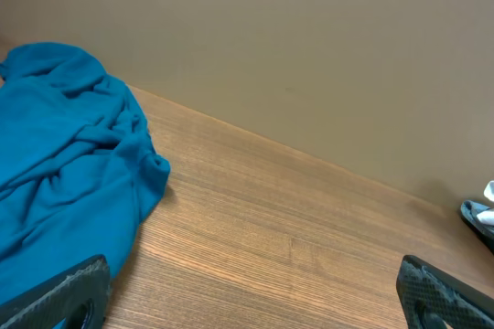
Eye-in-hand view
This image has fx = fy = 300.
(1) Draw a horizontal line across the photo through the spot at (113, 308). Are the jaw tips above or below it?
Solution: Above.
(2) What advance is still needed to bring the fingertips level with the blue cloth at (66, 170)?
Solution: 8 inches.
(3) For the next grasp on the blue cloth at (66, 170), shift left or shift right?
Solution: Left.
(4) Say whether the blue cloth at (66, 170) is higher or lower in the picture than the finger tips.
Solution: Higher.
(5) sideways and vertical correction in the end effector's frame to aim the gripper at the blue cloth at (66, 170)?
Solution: Left 8 inches and down 3 inches.
